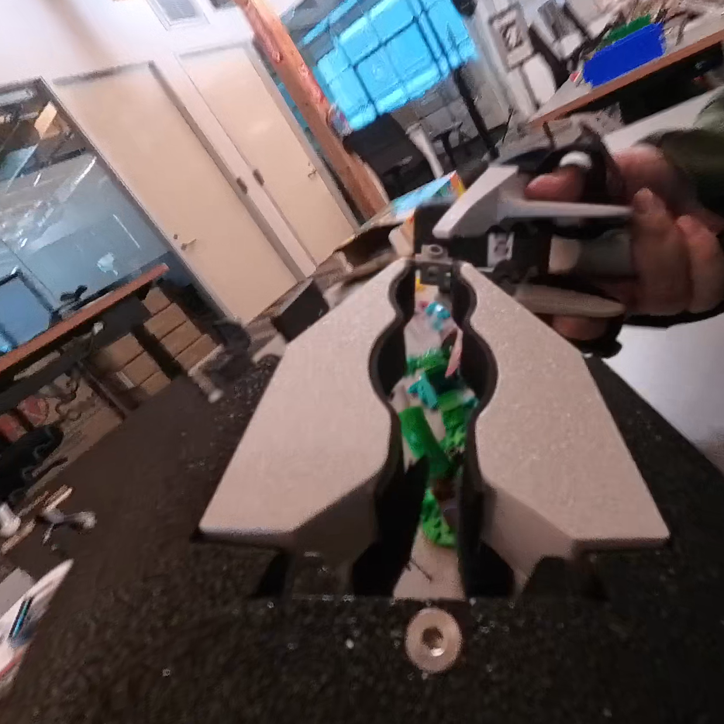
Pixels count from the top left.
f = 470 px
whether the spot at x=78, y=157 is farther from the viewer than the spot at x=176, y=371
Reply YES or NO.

YES

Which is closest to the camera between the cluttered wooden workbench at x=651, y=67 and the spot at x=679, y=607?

spot at x=679, y=607

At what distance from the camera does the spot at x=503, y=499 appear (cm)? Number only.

6.9

